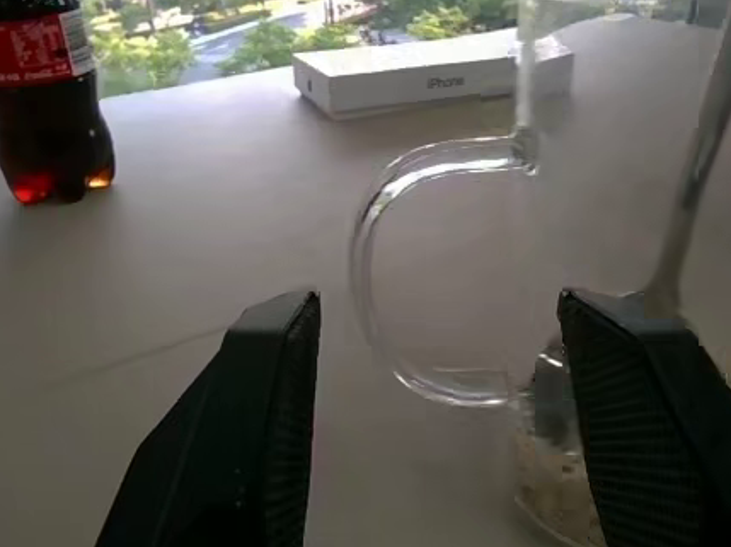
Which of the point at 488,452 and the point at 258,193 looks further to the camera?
the point at 258,193

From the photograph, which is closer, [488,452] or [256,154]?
[488,452]

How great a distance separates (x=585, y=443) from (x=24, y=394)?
0.611 ft

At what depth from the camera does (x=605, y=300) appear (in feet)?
0.300

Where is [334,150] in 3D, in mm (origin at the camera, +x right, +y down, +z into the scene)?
(-17, -76, 420)

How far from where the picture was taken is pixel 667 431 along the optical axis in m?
0.066

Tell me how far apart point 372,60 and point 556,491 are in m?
0.414

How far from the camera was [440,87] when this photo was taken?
0.494 meters

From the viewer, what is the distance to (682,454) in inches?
2.51

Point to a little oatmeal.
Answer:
(561, 481)

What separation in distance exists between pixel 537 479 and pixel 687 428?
0.097 m

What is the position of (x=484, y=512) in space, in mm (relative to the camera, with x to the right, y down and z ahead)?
(29, 56, 160)

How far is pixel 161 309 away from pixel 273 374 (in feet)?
0.642

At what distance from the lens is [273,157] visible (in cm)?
41.2

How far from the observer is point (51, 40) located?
1.069 feet

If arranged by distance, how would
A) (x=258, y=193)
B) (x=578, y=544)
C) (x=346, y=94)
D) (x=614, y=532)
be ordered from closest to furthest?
(x=614, y=532), (x=578, y=544), (x=258, y=193), (x=346, y=94)

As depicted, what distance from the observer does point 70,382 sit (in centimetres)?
22.0

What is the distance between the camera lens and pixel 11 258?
0.309 m
